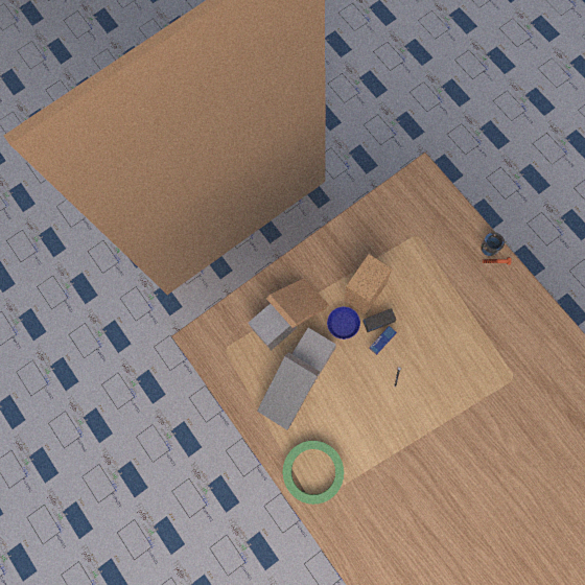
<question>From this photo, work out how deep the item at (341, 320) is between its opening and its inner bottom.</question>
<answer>About 1.3 centimetres</answer>
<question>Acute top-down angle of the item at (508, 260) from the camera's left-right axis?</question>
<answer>About 0°</answer>
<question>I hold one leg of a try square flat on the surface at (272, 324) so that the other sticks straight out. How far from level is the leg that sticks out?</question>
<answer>About 90°</answer>
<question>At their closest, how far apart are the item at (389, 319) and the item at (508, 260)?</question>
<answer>About 19.2 centimetres</answer>
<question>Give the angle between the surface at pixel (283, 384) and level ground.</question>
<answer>About 38°</answer>
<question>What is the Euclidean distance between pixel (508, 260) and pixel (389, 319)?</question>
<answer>About 24.9 centimetres</answer>
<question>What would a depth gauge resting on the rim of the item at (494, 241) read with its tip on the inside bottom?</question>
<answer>About 3.3 centimetres</answer>
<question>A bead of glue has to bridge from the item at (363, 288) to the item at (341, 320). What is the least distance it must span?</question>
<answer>About 0.8 centimetres</answer>
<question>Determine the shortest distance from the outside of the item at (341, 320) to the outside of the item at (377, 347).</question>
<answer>About 3.3 centimetres</answer>
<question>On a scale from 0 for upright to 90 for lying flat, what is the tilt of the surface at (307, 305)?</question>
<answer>About 43°</answer>
